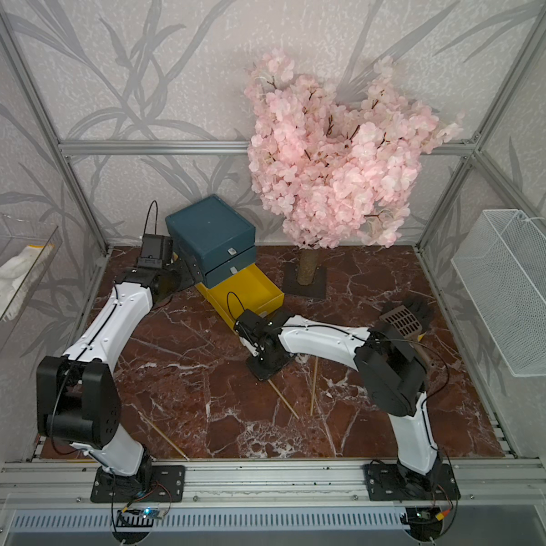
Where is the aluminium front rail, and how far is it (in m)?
(16, 485), 0.763 m
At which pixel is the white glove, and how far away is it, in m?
(5, 291), 0.686 m
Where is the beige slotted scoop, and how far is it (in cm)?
(402, 324), 98.0 cm
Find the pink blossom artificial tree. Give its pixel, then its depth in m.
(336, 177), 0.636 m
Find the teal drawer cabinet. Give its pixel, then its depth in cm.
(223, 239), 93.5 cm
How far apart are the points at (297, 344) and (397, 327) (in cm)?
47.8
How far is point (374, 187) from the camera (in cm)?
63.0
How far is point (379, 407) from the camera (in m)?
0.551
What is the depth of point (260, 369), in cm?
82.5
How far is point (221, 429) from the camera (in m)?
0.831
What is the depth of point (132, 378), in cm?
91.6
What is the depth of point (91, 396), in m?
0.444
